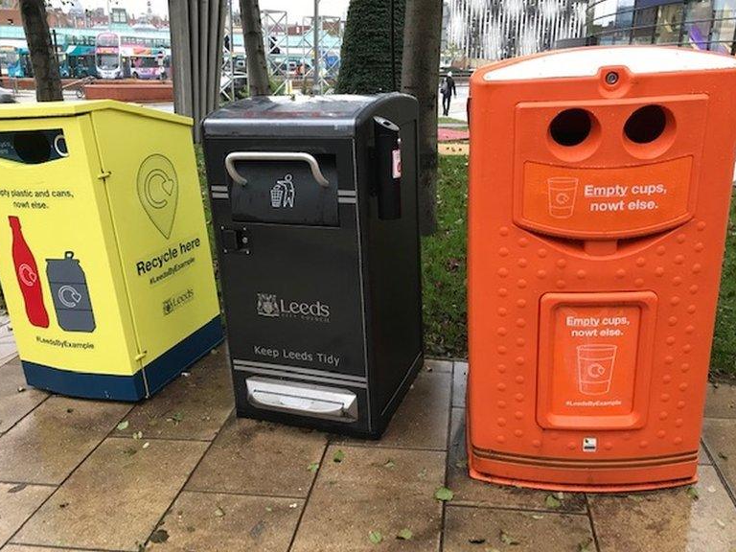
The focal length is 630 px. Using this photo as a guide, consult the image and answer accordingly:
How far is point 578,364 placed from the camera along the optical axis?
2.30 meters

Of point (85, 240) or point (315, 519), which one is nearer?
point (315, 519)

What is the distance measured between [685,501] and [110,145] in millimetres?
2827

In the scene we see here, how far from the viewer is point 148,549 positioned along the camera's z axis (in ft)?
7.39

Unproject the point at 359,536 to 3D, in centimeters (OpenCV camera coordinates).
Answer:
(-3, 94, 227)

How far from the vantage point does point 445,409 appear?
3083mm

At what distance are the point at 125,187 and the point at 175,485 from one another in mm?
1375

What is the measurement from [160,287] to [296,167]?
1194mm

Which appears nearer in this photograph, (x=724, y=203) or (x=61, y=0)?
(x=724, y=203)

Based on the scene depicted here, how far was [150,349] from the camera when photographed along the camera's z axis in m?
3.23

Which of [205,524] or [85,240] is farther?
[85,240]

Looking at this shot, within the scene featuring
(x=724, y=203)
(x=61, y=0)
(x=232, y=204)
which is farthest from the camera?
(x=61, y=0)

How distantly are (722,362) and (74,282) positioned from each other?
3379mm

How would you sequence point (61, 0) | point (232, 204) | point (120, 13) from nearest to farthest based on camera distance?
point (232, 204)
point (61, 0)
point (120, 13)

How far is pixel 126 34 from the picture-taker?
48.3 m

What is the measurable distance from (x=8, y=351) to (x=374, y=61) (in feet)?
28.7

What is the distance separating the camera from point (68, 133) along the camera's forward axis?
2757mm

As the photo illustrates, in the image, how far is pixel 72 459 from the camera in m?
2.80

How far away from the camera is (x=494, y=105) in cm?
203

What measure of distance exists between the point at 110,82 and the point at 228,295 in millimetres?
34530

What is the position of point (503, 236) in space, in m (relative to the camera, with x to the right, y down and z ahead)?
(0.47, -0.14, 2.16)

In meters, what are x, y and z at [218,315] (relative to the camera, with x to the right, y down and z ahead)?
(-0.91, 0.24, 3.84)

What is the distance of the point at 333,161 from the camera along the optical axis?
2465mm
